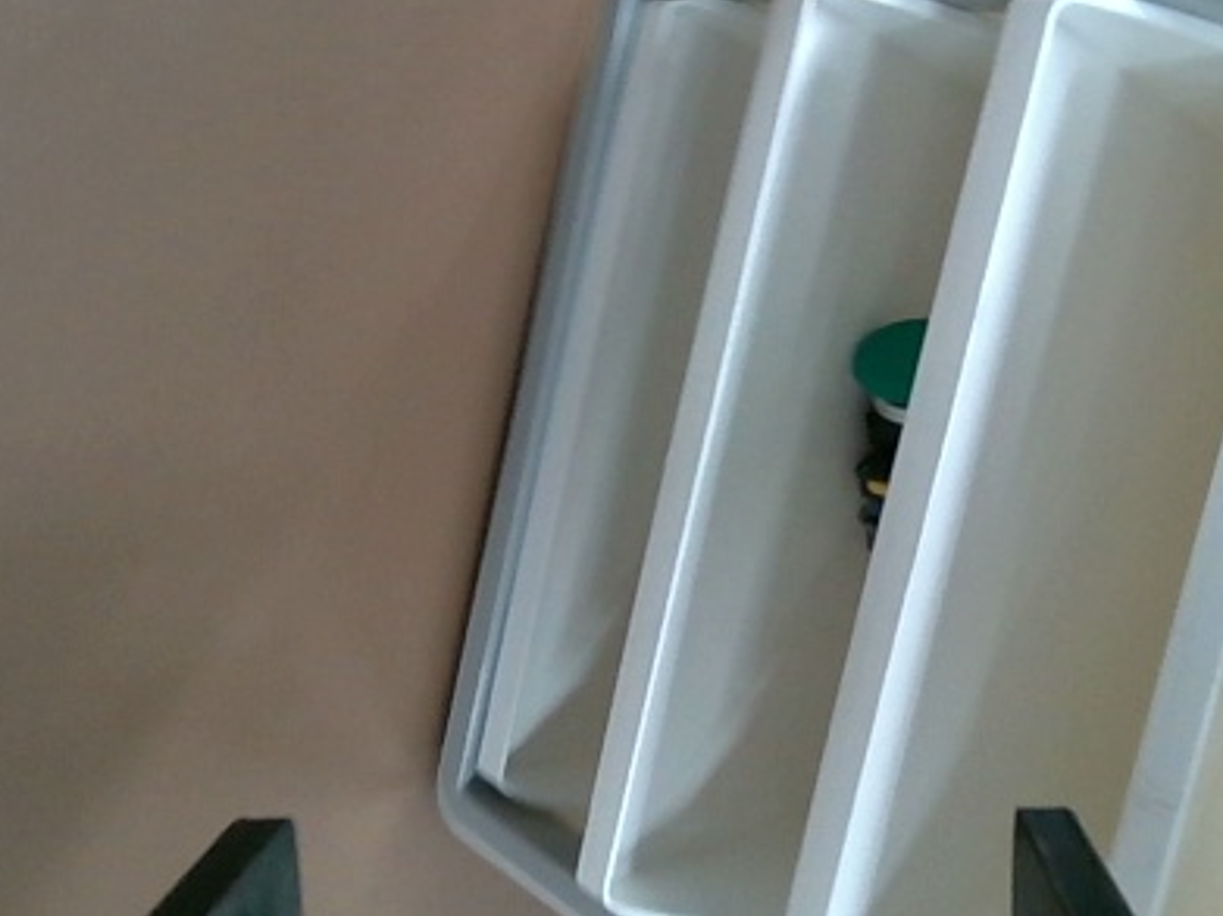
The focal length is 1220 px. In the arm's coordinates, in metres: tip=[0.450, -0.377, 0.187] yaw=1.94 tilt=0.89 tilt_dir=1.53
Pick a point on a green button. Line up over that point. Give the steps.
Green button: at (886, 361)
Going straight down, the gripper lands at: (66, 441)
Gap right in the image ≈ 0.194 m
Gap up in the image ≈ -0.017 m, after correcting for the viewing angle (in raw pixels, the point is above the landing spot)
Image right, in the arm's axes = (cos(yaw), sin(yaw)) = (cos(1.94), sin(1.94)) = (-0.361, 0.933)
Image up, in the arm's axes = (-sin(yaw), cos(yaw)) = (-0.933, -0.361)
Move = gap right × image right + gap up × image up = 0.194 × (-0.361, 0.933) + (-0.017) × (-0.933, -0.361) = (-0.054, 0.187) m
Target = tip + move = (0.450, -0.377) + (-0.054, 0.187) = (0.396, -0.190) m
Length of the move = √((-0.054)² + 0.187²) = 0.195 m
Lined up before moving (within 0.02 m)? 0.195 ≥ 0.02, so no
